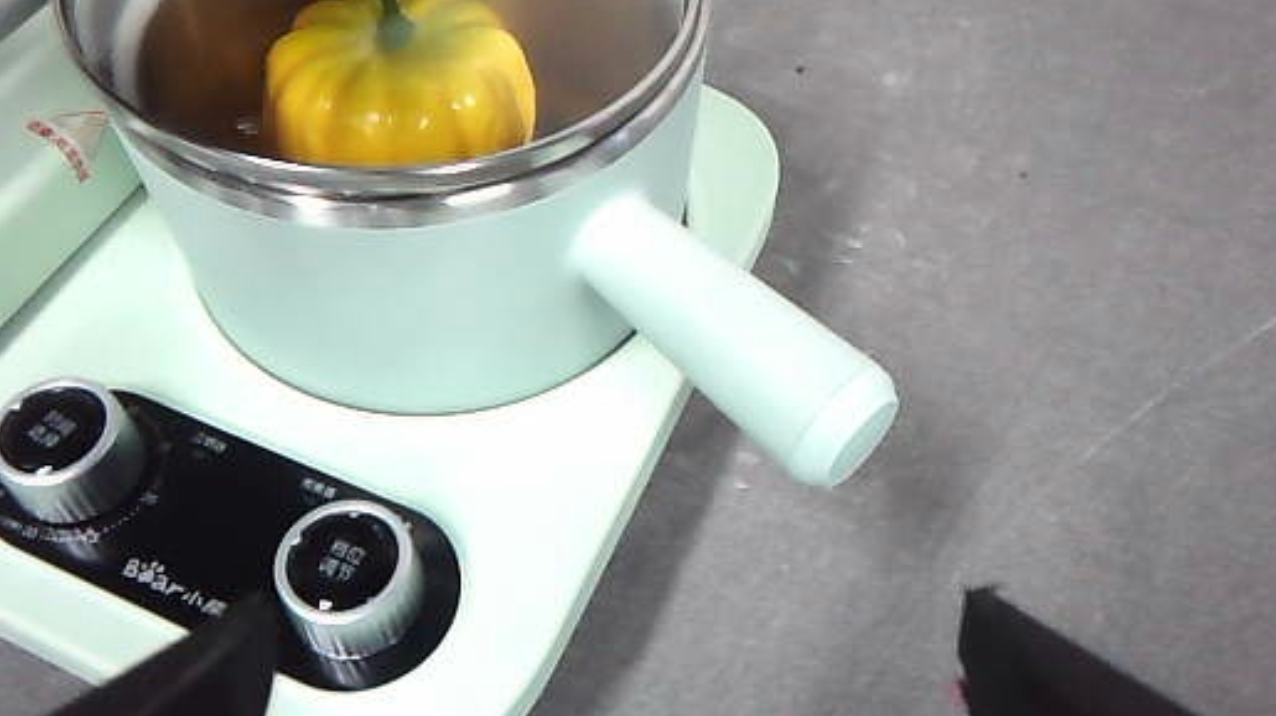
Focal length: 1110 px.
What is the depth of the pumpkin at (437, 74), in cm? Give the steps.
True size ≈ 7.7 cm
Endpoints: (266, 74), (531, 74)
Size in pixels = 531 - 266 = 265 px
Distance from the camera = focal length × true size / size in pixels = 1110 × 7.7 / 265 = 32.3 cm
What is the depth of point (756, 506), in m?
0.36
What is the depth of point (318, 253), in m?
0.26
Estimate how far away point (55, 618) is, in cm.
27.8
